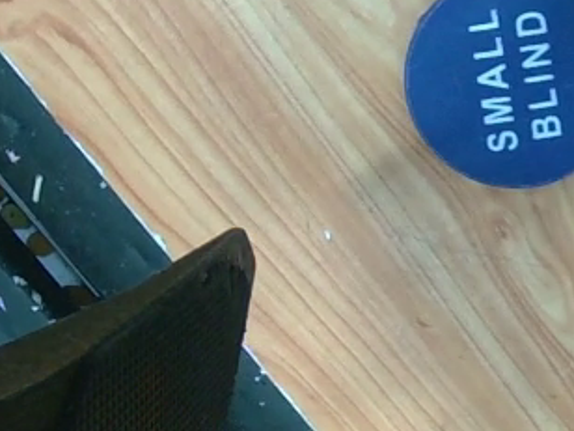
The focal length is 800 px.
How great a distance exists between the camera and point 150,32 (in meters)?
0.190

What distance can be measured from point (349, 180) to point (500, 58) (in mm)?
46

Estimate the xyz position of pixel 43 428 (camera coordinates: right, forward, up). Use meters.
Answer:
(-0.022, 0.086, -0.020)

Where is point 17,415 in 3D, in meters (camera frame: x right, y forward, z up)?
(-0.023, 0.081, -0.018)

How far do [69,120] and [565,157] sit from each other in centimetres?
11.7

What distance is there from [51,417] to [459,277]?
120 millimetres

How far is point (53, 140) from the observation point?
0.767 ft

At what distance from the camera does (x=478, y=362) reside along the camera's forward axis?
0.196 meters

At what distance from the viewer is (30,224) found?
246 mm

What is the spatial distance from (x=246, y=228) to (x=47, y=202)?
69 mm

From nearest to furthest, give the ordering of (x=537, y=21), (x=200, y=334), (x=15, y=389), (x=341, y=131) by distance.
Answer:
1. (x=15, y=389)
2. (x=200, y=334)
3. (x=537, y=21)
4. (x=341, y=131)

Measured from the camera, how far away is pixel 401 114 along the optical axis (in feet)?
0.584

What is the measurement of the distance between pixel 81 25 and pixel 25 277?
0.238 feet

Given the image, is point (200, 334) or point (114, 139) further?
point (114, 139)

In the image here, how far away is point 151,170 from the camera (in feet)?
0.669

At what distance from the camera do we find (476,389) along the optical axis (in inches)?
7.85

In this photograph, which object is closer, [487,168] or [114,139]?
[487,168]

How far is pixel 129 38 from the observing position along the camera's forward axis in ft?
0.631

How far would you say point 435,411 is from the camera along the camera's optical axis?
0.206 metres

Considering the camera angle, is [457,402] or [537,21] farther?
[457,402]

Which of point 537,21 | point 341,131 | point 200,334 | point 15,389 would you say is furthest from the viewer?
point 341,131

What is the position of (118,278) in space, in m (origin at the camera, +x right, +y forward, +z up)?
(-0.045, 0.245, -0.017)

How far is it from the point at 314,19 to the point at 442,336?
82 millimetres
